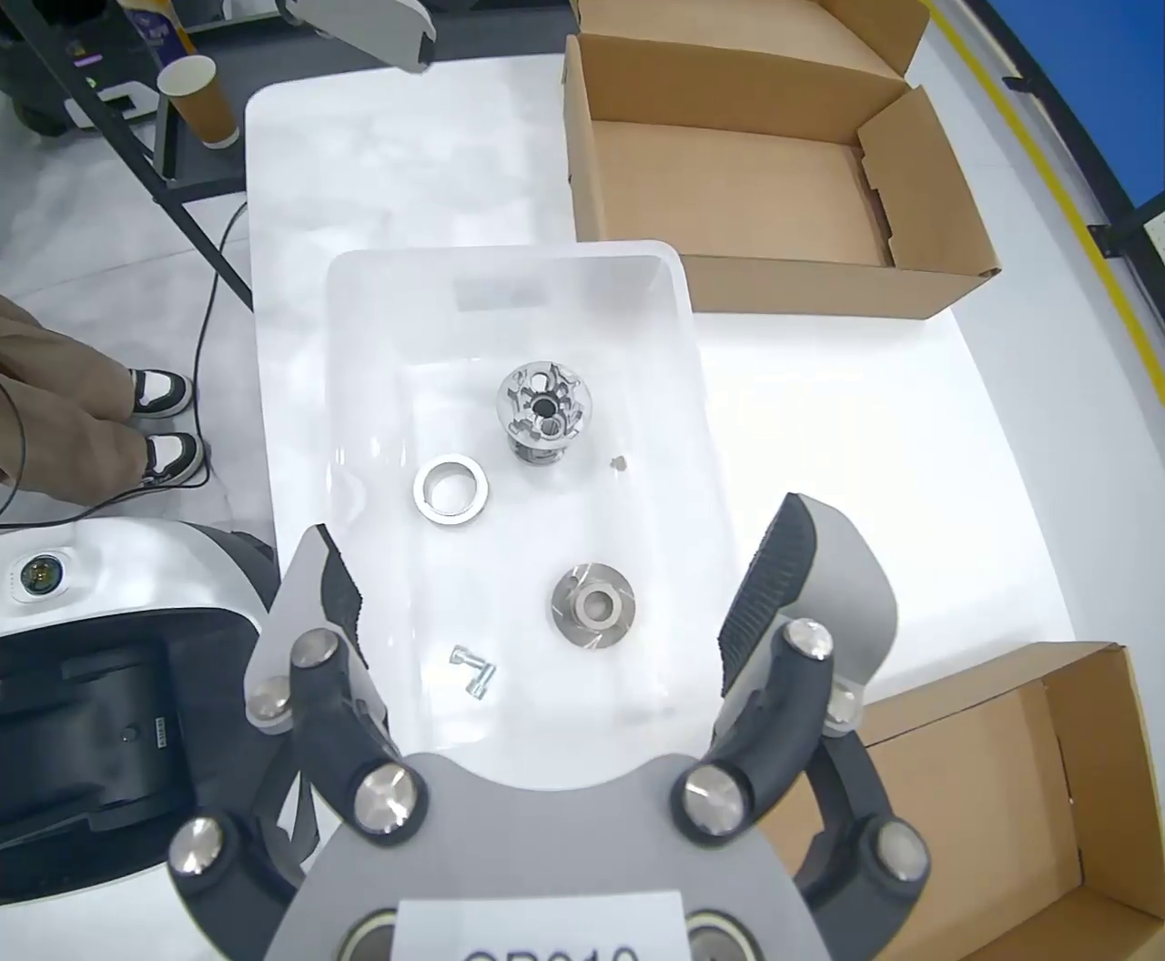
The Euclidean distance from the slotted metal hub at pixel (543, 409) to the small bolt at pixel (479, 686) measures 7 in.
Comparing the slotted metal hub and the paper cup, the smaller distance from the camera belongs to the slotted metal hub.
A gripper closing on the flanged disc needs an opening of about 2 in.
